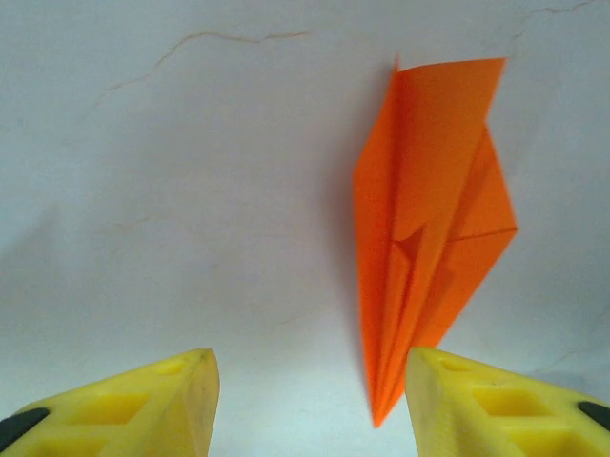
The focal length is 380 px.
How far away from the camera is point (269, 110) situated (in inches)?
8.46

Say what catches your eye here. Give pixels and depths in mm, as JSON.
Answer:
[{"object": "table", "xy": [191, 190], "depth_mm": 200}]

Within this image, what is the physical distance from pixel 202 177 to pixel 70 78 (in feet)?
0.275

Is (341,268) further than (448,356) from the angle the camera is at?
Yes

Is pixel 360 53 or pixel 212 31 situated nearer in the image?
pixel 212 31

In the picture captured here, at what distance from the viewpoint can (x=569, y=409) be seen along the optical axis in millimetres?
61

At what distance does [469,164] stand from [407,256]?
0.182 feet

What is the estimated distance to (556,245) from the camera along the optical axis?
9.86 inches

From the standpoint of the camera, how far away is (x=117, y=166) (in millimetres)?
193

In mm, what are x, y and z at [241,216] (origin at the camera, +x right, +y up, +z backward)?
(-35, 6, -204)

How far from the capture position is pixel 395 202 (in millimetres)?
207

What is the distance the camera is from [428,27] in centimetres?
24.6

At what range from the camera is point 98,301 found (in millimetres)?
183

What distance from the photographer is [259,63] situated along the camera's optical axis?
0.711ft

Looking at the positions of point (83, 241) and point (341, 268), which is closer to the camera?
point (83, 241)

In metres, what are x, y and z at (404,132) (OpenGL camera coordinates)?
(0.054, 0.052, -0.205)

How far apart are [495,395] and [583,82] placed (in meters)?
0.297

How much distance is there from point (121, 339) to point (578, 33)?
1.204 ft
